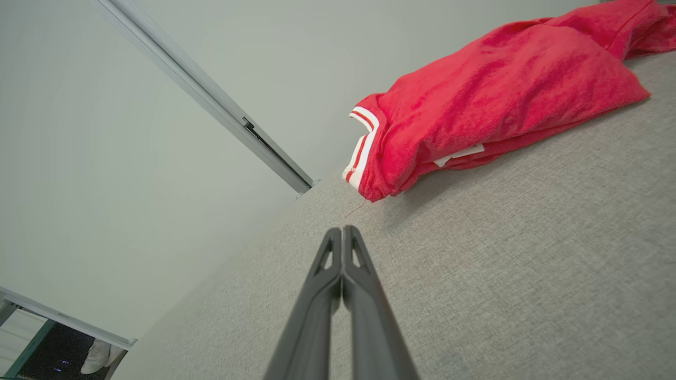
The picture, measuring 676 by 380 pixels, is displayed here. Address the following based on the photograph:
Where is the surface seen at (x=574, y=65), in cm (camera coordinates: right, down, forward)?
(17.9, -11.1, 19.0)

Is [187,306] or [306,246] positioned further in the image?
[187,306]

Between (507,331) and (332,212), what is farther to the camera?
(332,212)

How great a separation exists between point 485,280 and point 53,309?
4.607 ft

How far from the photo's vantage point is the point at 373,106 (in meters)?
0.29

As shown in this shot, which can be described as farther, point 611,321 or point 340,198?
point 340,198

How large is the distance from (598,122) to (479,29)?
638 millimetres

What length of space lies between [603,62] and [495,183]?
11.7 cm

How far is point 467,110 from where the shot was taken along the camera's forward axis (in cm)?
20.1

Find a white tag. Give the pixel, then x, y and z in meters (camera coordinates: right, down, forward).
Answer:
(459, 154), at (0.100, -0.047, 0.215)

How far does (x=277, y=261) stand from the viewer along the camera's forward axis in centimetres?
34.2

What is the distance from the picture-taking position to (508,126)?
0.19 meters

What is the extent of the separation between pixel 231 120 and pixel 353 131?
0.33m

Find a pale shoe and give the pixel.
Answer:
(97,355)

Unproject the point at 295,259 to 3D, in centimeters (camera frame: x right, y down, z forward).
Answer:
(-5.2, 5.9, 31.7)

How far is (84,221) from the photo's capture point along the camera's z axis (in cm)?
76.6

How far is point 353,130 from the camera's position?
746 millimetres

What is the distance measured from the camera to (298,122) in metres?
0.71

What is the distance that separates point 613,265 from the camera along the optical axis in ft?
0.42
